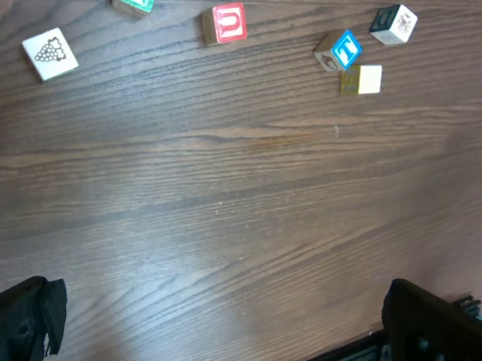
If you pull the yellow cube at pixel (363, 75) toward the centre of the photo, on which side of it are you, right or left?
left

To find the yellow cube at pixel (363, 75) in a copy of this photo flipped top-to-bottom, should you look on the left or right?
right

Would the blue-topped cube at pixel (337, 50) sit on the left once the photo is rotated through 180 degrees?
yes

